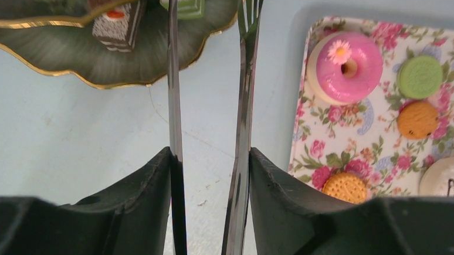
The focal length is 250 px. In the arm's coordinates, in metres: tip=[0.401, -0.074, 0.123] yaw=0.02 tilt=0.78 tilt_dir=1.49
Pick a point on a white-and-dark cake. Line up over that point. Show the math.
White-and-dark cake: at (119, 23)
Spot straight below the gripper: (202, 129)
Gap right in the picture ≈ -0.066 m
Gap up in the picture ≈ 0.090 m
Picture right, in the arm's axes = (cos(yaw), sin(yaw)) = (cos(0.02), sin(0.02)) = (1.000, 0.020)
Picture up, in the arm's axes = (-sin(yaw), cos(yaw)) = (-0.020, 1.000)
Move = gap right × picture right + gap up × picture up = -0.066 × (1.000, 0.020) + 0.090 × (-0.020, 1.000) = (-0.068, 0.089) m
Goal = tip + move = (0.401, -0.074) + (-0.068, 0.089) = (0.333, 0.015) m
Distance to move = √((-0.068)² + 0.089²) = 0.112 m
Already lined up (within 0.02 m)? 0.112 ≥ 0.02, so no
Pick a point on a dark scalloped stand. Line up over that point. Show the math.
Dark scalloped stand: at (83, 63)
Spot straight below the gripper: (202, 129)
Gap right in the picture ≈ -0.103 m
Gap up in the picture ≈ 0.062 m
Picture right, in the arm's axes = (cos(yaw), sin(yaw)) = (cos(0.02), sin(0.02)) = (1.000, 0.020)
Picture up, in the arm's axes = (-sin(yaw), cos(yaw)) = (-0.020, 1.000)
Move = gap right × picture right + gap up × picture up = -0.103 × (1.000, 0.020) + 0.062 × (-0.020, 1.000) = (-0.104, 0.060) m
Goal = tip + move = (0.401, -0.074) + (-0.104, 0.060) = (0.297, -0.014) m
Distance to move = √((-0.104)² + 0.060²) = 0.120 m
Already lined up (within 0.02 m)? 0.120 ≥ 0.02, so no
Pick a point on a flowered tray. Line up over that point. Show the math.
Flowered tray: at (317, 152)
Spot straight below the gripper: (202, 129)
Gap right in the picture ≈ 0.122 m
Gap up in the picture ≈ -0.026 m
Picture right, in the arm's axes = (cos(yaw), sin(yaw)) = (cos(0.02), sin(0.02)) = (1.000, 0.020)
Picture up, in the arm's axes = (-sin(yaw), cos(yaw)) = (-0.020, 1.000)
Move = gap right × picture right + gap up × picture up = 0.122 × (1.000, 0.020) + (-0.026) × (-0.020, 1.000) = (0.123, -0.024) m
Goal = tip + move = (0.401, -0.074) + (0.123, -0.024) = (0.524, -0.098) m
Distance to move = √(0.123² + (-0.024)²) = 0.125 m
Already lined up (within 0.02 m)? 0.125 ≥ 0.02, so no
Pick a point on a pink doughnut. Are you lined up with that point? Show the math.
Pink doughnut: at (345, 57)
Spot straight below the gripper: (202, 129)
Gap right in the picture ≈ 0.126 m
Gap up in the picture ≈ 0.067 m
Picture right, in the arm's axes = (cos(yaw), sin(yaw)) = (cos(0.02), sin(0.02)) = (1.000, 0.020)
Picture up, in the arm's axes = (-sin(yaw), cos(yaw)) = (-0.020, 1.000)
Move = gap right × picture right + gap up × picture up = 0.126 × (1.000, 0.020) + 0.067 × (-0.020, 1.000) = (0.125, 0.070) m
Goal = tip + move = (0.401, -0.074) + (0.125, 0.070) = (0.526, -0.004) m
Distance to move = √(0.125² + 0.070²) = 0.143 m
Lined up (within 0.02 m)? 0.143 ≥ 0.02, so no
